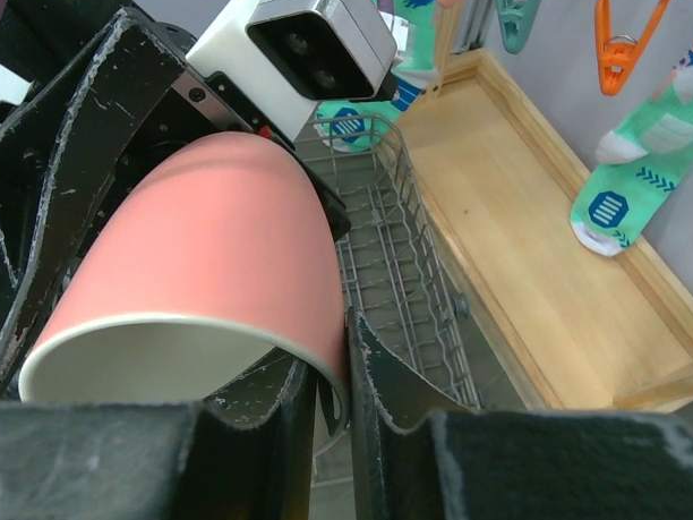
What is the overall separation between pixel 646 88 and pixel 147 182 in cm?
58.9

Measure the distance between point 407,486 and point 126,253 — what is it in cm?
8.4

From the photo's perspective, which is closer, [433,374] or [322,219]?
[322,219]

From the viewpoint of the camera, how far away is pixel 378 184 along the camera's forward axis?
65.1cm

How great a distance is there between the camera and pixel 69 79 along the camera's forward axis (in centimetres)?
13.6

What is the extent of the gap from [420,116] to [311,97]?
0.557m

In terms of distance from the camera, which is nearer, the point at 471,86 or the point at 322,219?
the point at 322,219

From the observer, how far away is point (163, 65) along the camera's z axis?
13.4 cm

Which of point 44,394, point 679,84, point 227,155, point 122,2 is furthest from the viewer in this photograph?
point 679,84

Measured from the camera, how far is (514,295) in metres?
0.576

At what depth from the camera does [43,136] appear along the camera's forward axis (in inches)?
5.69

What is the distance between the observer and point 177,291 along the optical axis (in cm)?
9.3

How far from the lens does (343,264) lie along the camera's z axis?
0.591m

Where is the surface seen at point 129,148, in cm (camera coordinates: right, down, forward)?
(-8.2, -4.2, 16.7)

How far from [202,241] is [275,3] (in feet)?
0.343

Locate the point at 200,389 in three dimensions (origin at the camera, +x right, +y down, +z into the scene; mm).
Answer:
(-53, 47, 160)

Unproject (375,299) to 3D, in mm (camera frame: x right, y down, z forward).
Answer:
(37, 51, 576)

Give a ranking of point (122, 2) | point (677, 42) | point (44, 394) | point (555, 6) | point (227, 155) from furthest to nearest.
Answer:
point (555, 6), point (677, 42), point (122, 2), point (227, 155), point (44, 394)

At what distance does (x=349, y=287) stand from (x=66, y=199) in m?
0.462

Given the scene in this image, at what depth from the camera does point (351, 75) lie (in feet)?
0.546

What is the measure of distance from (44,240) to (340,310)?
0.088m

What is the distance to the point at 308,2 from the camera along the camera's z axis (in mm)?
149

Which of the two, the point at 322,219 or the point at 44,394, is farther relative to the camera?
the point at 322,219
